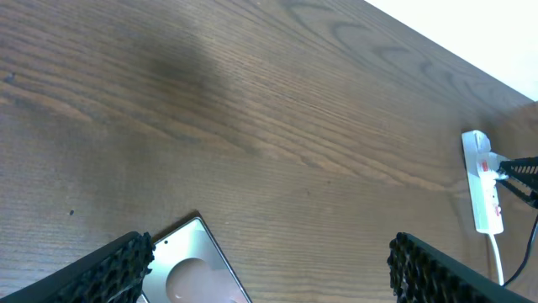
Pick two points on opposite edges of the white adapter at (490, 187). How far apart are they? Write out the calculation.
True span ≈ 19.9 cm
Edges: (482, 133), (497, 233)
Apparent span = sqrt((497 - 482)^2 + (233 - 133)^2) = 101 px
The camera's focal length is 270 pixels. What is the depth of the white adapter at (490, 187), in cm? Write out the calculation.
Depth = focal length * true span / apparent span = 270 * 19.9 / 101 = 53.2 cm
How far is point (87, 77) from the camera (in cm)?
26.8
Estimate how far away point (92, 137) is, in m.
0.258
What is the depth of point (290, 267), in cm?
32.5
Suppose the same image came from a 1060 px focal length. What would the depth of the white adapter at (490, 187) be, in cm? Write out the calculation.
Depth = focal length * true span / apparent span = 1060 * 19.9 / 101 = 208.9 cm
